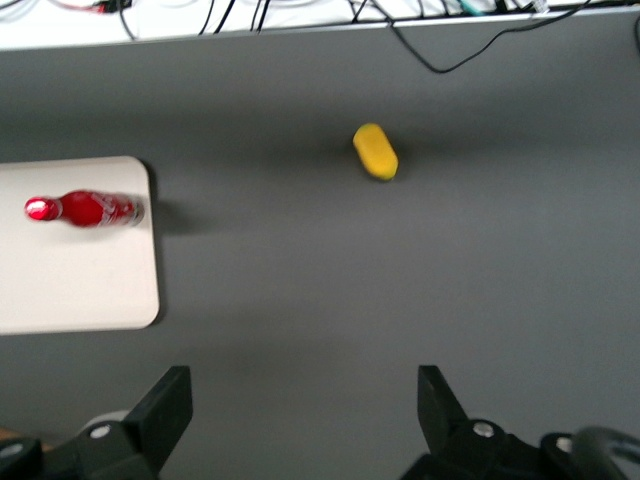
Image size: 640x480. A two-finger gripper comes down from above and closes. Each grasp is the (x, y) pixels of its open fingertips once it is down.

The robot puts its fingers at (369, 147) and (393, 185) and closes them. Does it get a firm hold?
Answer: No

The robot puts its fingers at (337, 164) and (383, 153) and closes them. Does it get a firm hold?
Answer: No

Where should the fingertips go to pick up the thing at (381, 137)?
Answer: [[355, 165], [392, 144]]

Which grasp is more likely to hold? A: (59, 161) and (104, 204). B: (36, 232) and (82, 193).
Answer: B

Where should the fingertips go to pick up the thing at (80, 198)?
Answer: [[64, 189], [64, 230]]

